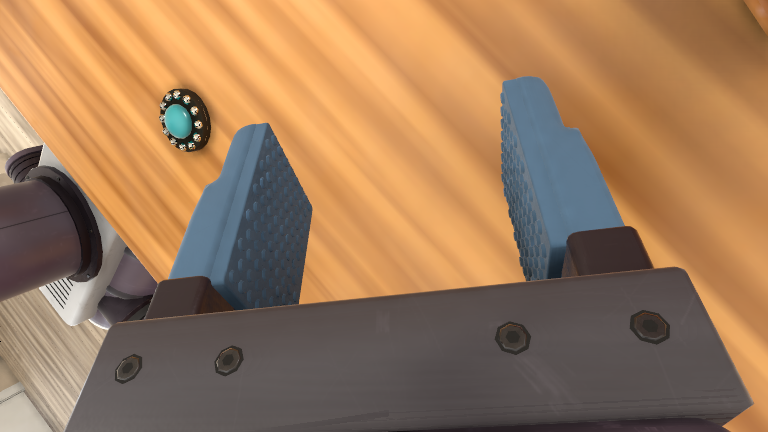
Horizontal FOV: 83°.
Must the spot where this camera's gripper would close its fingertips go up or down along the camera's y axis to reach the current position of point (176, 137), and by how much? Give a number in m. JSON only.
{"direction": "up", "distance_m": 0.032}

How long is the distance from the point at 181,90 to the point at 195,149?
0.122 feet

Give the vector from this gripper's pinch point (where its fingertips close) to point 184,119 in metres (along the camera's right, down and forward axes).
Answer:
(-0.128, -0.042, 0.143)

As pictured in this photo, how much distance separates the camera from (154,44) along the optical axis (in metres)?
0.281

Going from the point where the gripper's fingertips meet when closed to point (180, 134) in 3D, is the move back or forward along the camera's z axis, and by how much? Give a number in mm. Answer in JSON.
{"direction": "forward", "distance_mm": 147}

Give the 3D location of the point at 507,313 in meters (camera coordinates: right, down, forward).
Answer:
(0.018, 0.014, 0.063)

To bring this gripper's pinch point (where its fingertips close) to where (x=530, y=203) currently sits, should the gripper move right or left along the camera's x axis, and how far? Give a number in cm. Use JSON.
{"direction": "right", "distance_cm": 2.8}

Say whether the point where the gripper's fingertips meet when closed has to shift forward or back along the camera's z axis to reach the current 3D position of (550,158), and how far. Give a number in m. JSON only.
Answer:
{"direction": "back", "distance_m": 0.041}

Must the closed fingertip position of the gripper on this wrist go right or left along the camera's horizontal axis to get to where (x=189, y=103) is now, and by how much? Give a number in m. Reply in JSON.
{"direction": "left", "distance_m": 0.124}

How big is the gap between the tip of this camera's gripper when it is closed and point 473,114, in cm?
8.4

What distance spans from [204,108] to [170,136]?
36 mm

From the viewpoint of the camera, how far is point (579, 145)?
9.0 cm

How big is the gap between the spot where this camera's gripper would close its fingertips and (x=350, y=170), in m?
0.111

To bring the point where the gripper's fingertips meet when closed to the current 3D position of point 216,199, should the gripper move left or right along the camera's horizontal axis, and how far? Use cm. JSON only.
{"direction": "left", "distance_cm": 4.2}

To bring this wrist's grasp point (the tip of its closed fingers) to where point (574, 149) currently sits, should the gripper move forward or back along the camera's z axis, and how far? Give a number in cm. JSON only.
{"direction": "back", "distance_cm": 4.0}

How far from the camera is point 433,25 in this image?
0.642 feet

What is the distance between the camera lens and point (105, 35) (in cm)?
30.0

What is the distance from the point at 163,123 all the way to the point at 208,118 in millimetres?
38

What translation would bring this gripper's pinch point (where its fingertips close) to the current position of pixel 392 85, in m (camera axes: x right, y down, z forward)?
(0.001, -0.045, 0.083)

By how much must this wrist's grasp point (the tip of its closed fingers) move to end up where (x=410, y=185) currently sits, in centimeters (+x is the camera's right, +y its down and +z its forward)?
(1.1, 0.3, 9.5)
